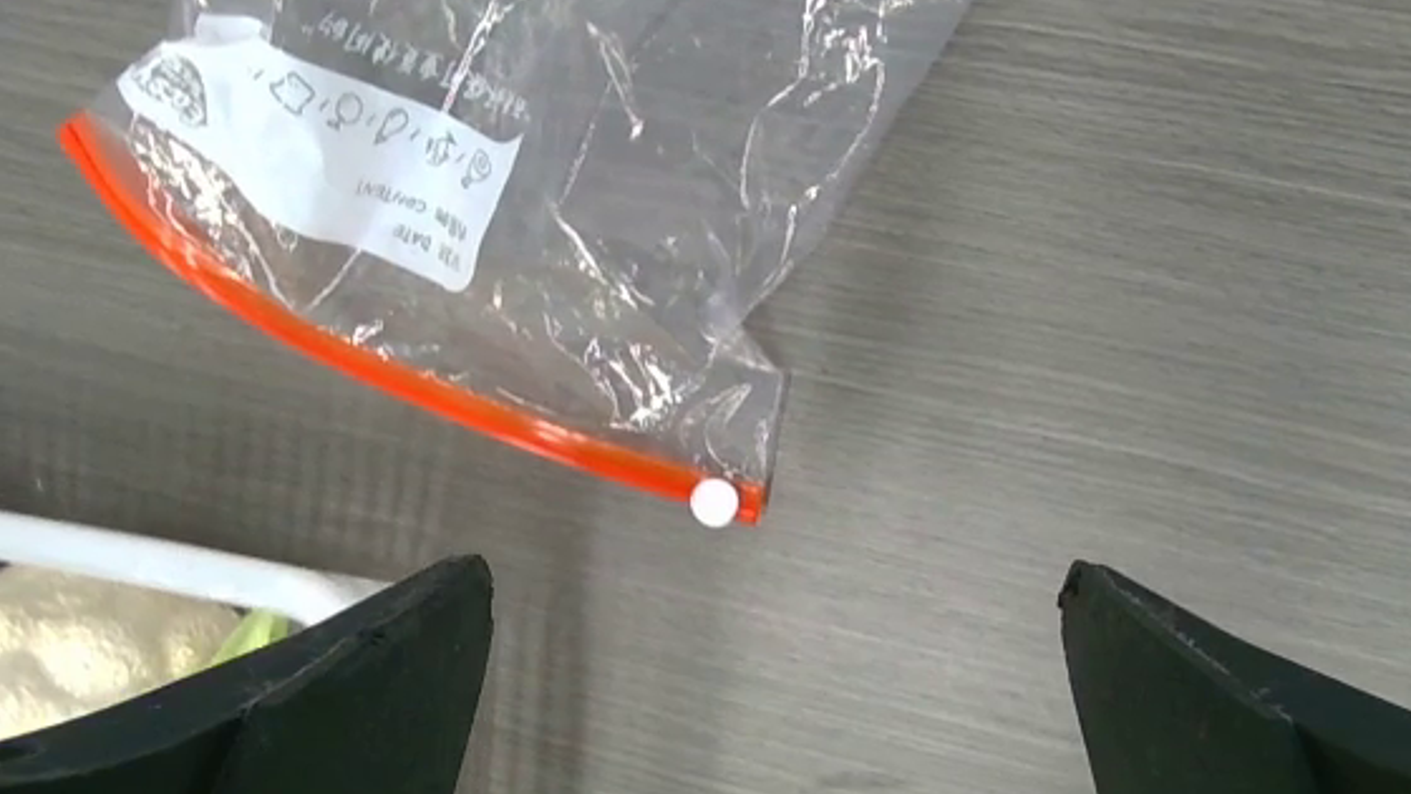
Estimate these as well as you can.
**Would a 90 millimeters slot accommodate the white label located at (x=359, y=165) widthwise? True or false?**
True

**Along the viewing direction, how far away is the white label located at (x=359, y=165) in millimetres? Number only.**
312

